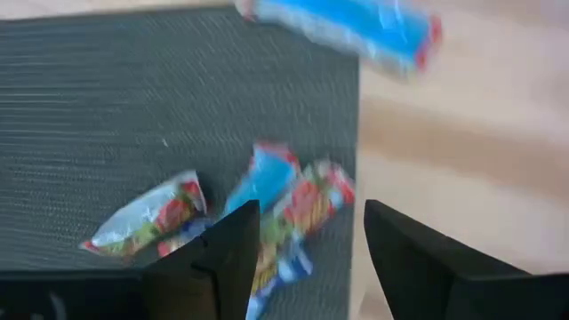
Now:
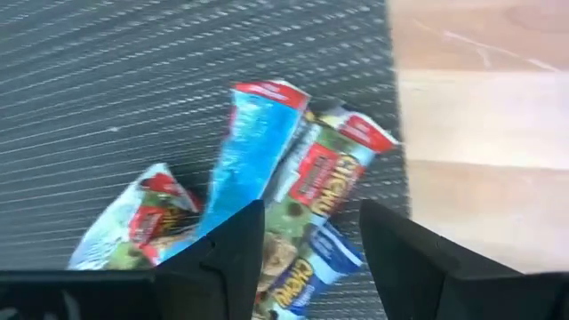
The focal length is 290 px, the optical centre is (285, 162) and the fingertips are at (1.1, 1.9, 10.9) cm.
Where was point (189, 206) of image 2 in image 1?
[203, 209]
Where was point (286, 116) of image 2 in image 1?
[286, 168]
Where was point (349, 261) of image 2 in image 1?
[303, 269]
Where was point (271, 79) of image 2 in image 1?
[280, 141]
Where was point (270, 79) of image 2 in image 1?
[280, 140]
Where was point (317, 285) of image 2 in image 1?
[278, 282]
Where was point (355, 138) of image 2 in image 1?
[332, 184]
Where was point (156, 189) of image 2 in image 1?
[185, 189]
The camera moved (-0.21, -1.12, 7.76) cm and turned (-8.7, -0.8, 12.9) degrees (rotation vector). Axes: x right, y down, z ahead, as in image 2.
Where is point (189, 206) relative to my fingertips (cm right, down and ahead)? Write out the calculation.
Same point in image 1: (203, 209)
Lens distortion: small
With the camera's turn undone = (203, 209) rotated by (8.7, 0.8, -12.9) degrees = (216, 181)
Shift in x = 216 - 189 = 27 px
Pixels from centre = 216 - 285 = -69 px
Depth = (focal length * move right - pixels from centre * move ahead) / shift = (290 * (-0.21) - (-69) * 7.76) / 27 = (-60.9 - (-535.44)) / 27 = 474.54 / 27 = 17.6 cm
Right of the camera = (x - centre x) * depth / focal length = (189 - 285) * 17.6 / 290 = -5.8 cm
Down from the camera = (y - centre y) * depth / focal length = (206 - 162) * 17.6 / 290 = 2.7 cm
From the fingertips = (right, down, depth) - fingertips = (-5.8, 2.7, 17.6) - (1.1, 1.9, 10.9) = (-6.9, 0.8, 6.7) cm
Would the fingertips close on that exact spot? no
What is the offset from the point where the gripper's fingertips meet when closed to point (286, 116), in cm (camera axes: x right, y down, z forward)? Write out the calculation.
Same point in image 1: (286, 168)
Lens distortion: small
With the camera's turn undone = (286, 168) rotated by (8.7, 0.8, -12.9) degrees = (286, 123)
Shift in y = 123 - 116 = 7 px, too small to triangulate
Estimated depth ~ 13.6 cm
Right of the camera = (x - centre x) * depth / focal length = (286 - 285) * 13.6 / 290 = 0.0 cm
Down from the camera = (y - centre y) * depth / focal length = (116 - 162) * 13.6 / 290 = -2.2 cm
From the fingertips = (right, down, depth) - fingertips = (0.0, -2.2, 13.6) - (1.1, 1.9, 10.9) = (-1.1, -4.1, 2.7) cm
Would the fingertips close on that exact spot? no
